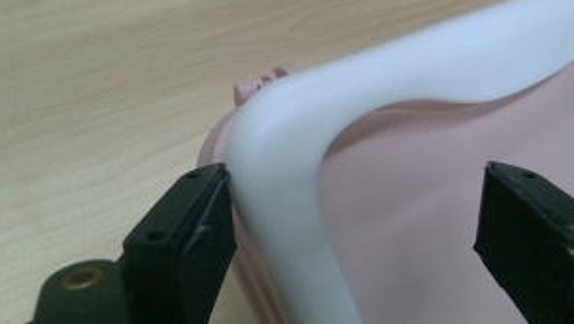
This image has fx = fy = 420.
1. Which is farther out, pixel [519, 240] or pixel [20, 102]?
pixel [20, 102]
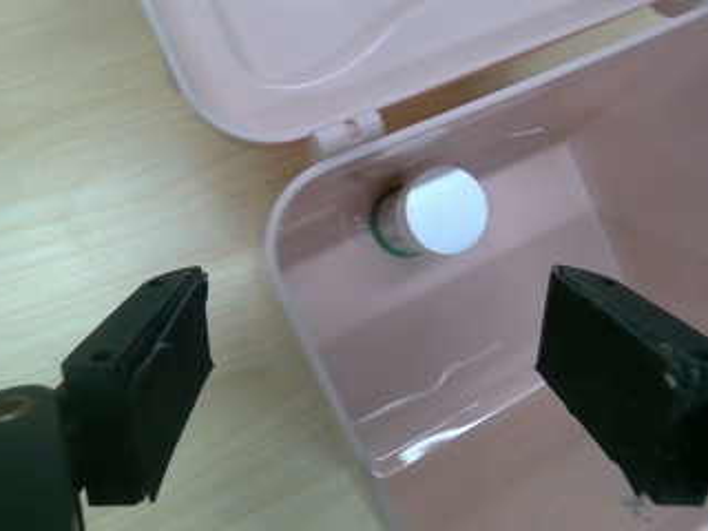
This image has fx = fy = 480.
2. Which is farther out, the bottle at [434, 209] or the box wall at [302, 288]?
box wall
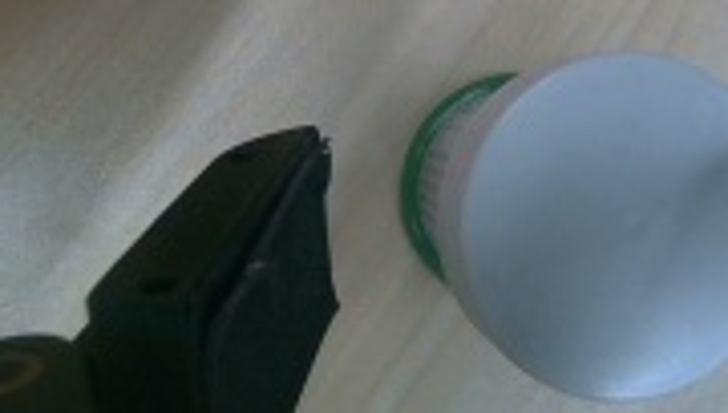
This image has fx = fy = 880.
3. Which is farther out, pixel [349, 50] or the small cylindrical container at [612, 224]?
pixel [349, 50]
